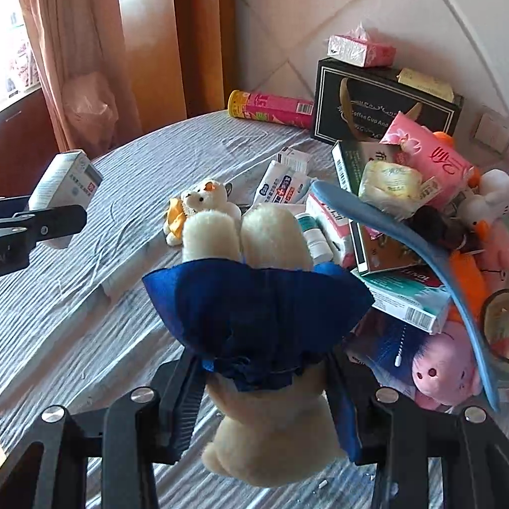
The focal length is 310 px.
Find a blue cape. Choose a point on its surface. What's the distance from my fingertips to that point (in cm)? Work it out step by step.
Where the fingertips would meet: at (264, 344), depth ≈ 12.9 cm
Blue cape: at (255, 327), depth ≈ 8.5 cm
Ahead = object depth − fingertip depth = 8.5 − 12.9 = -4.4 cm
Right of the fingertips ≈ -0.3 cm
Down from the fingertips ≈ -1.7 cm
Distance = √(ahead² + right² + down²) = √((-4.4)² + (-0.3)² + (-1.7)²) = 4.7 cm
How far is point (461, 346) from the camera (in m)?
0.241
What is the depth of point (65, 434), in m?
0.057
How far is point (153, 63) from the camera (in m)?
0.757
